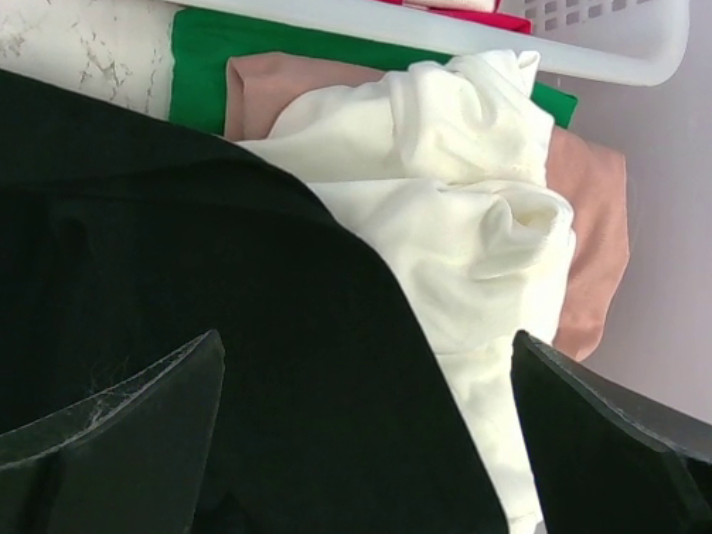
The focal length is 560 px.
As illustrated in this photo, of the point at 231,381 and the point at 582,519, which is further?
the point at 231,381

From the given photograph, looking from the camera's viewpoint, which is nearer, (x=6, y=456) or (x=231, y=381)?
(x=6, y=456)

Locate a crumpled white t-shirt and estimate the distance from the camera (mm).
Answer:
(467, 201), 200 mm

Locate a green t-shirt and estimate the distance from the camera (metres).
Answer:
[207, 58], 0.252 metres

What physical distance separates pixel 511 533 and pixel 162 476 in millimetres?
205

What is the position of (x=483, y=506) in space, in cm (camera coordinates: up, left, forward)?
(-10.3, -5.5, 23.4)

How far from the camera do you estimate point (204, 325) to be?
19.6 centimetres

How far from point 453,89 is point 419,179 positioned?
0.038 meters

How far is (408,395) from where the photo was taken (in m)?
0.207

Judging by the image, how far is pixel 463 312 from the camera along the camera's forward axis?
217 millimetres

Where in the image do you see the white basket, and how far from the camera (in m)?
(630, 58), 0.272 m

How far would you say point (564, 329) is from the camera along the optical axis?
1.029ft

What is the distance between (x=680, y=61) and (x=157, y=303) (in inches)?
11.29

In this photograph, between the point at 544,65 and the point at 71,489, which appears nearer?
the point at 71,489

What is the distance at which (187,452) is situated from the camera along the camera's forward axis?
4.71 inches

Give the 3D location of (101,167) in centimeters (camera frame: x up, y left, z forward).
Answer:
(3.4, 8.9, 19.5)

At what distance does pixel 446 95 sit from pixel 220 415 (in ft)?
0.470

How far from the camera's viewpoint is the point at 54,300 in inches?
8.18

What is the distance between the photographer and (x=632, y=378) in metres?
0.341

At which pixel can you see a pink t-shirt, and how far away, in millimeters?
[596,244], 287 millimeters

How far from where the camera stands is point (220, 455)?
0.637 ft
